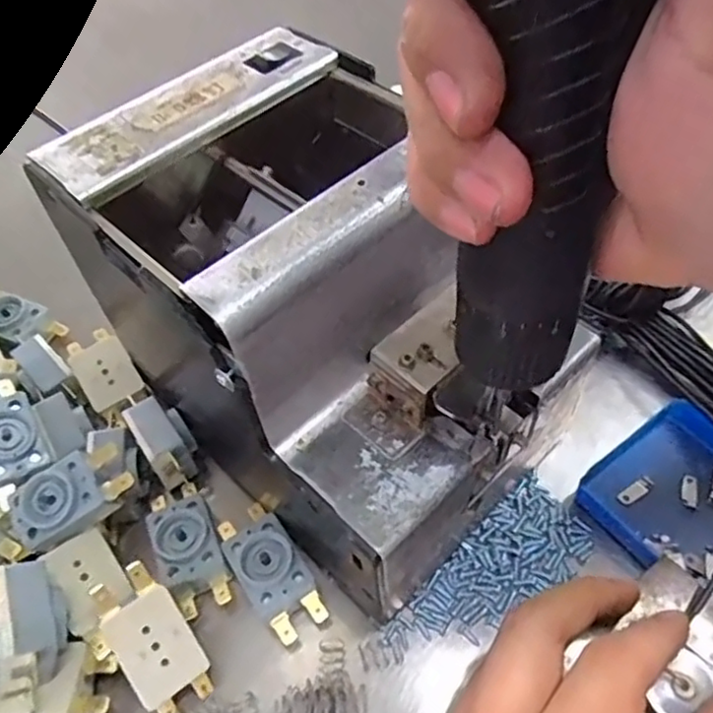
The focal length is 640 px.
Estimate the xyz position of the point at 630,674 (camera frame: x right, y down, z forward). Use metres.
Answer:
(0.079, 0.092, 0.187)

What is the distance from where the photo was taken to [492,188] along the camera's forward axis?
0.13 meters

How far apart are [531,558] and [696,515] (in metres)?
0.07

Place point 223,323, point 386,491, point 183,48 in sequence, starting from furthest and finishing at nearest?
1. point 183,48
2. point 386,491
3. point 223,323

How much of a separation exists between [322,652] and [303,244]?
0.533 feet

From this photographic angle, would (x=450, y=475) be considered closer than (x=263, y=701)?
Yes

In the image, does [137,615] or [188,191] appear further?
[188,191]

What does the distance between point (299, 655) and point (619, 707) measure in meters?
0.12

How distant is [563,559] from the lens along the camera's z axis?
27.2 cm

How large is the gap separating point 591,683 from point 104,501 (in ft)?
0.63

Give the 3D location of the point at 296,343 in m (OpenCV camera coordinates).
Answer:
(-0.019, -0.004, 0.205)

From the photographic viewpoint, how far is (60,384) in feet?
1.05

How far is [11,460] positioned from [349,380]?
15.4 cm

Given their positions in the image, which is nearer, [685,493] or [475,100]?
[475,100]

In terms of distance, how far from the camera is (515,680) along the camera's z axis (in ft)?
0.62

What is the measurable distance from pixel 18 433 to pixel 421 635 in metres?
0.19

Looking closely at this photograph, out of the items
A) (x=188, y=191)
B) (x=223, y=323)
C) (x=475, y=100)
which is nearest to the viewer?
(x=475, y=100)

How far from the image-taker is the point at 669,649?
199 mm

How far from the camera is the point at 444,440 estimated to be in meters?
0.22

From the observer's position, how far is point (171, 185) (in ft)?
0.88

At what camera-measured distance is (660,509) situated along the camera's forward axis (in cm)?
28.1

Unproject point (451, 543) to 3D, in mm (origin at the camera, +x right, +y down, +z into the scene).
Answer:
(41, 80, 277)

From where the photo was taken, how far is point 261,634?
0.26 metres
